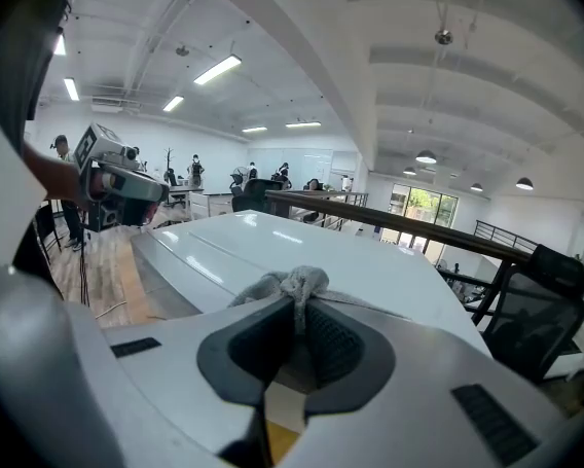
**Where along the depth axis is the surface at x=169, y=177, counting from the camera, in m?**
3.584

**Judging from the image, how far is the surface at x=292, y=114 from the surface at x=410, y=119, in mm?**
3794

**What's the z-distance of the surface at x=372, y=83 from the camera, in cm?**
223.4

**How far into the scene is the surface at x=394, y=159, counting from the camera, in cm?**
527.6

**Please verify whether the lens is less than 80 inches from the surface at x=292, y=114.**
No.

